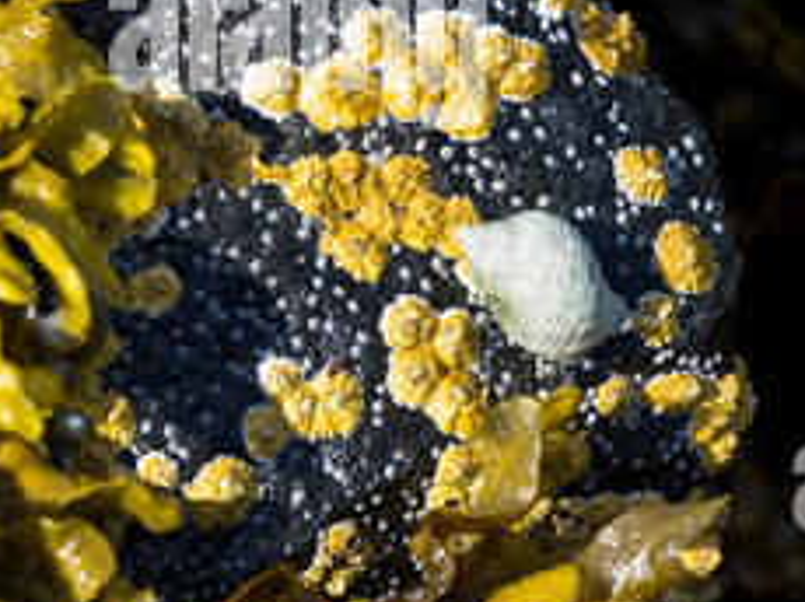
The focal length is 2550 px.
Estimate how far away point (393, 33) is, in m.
0.384
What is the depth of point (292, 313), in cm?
37.9
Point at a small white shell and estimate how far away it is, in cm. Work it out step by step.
Pixel: (544, 285)
Edge pixels: (463, 225), (607, 337)
Size in pixels = sqrt((607 - 463)^2 + (337 - 225)^2) = 182 px
Real size: about 2.7 cm
Distance from the camera = focal length * real size / size in pixels = 2550 * 2.7 / 182 = 37.8 cm
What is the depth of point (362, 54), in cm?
38.2
